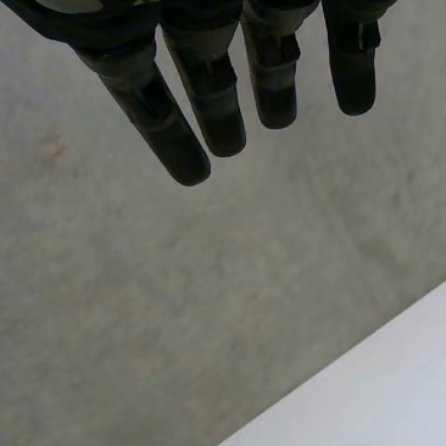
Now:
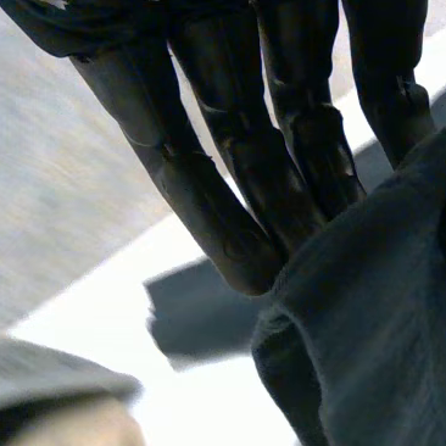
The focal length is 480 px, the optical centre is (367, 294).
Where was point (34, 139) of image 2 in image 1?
[226, 292]
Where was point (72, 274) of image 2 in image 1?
[239, 410]
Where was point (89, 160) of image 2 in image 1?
[265, 307]
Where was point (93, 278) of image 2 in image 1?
[256, 414]
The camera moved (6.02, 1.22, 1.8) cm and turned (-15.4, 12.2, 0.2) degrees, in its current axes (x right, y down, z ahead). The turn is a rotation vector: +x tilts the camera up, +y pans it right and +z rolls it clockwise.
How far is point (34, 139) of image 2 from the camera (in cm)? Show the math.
Same point in image 1: (226, 292)
Lens distortion: too large to triangulate
Depth by eye ≈ 52.0 cm
